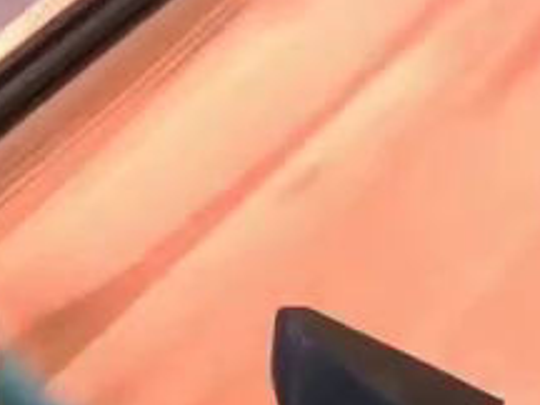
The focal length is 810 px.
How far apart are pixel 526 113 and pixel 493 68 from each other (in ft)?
0.081

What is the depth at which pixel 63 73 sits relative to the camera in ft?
1.132

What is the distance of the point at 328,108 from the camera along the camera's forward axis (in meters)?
0.359

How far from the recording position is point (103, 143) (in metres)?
0.337

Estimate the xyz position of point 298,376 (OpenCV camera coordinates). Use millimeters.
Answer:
(3, 21, 101)

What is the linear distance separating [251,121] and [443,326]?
11.1cm

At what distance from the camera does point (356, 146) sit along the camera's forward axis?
1.153ft

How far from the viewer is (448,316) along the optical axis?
321mm

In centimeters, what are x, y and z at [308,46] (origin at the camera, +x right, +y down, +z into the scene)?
(1.5, -6.9, 37.4)

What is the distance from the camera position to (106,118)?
344 millimetres

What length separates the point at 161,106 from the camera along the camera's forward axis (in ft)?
1.147

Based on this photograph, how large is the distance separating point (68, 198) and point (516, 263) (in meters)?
0.173

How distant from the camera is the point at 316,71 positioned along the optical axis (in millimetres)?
367

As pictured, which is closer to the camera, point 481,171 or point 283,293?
point 283,293

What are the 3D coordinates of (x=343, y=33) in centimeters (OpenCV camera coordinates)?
(3.1, -7.5, 37.9)

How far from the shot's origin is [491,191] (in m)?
0.349

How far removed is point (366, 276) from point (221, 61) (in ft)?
0.374

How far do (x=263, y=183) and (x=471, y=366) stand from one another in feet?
0.332

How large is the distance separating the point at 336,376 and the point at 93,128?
0.875 feet
